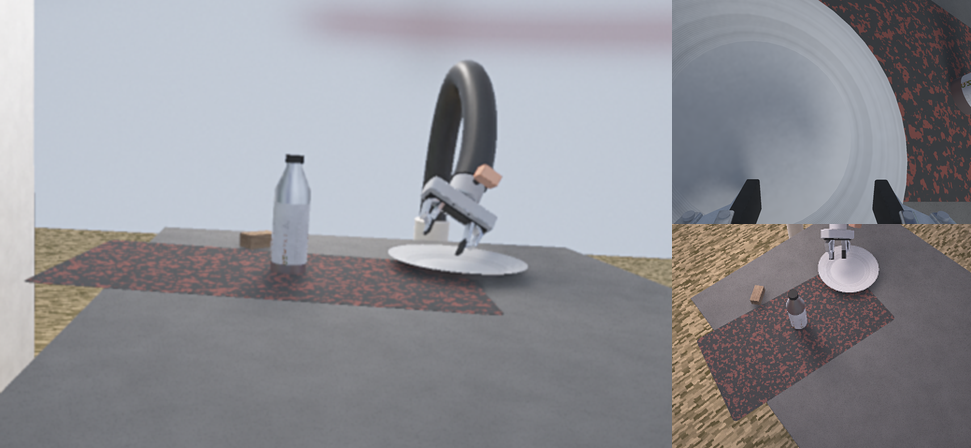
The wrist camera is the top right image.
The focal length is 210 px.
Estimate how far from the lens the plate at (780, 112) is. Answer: 16.0 cm
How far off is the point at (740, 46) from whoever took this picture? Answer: 15.9 cm
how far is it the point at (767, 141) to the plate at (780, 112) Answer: 2.5 cm
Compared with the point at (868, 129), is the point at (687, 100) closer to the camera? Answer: yes
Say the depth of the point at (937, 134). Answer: 26.3 cm
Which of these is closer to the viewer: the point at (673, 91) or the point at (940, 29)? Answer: the point at (673, 91)
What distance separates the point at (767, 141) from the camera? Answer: 14.9 cm
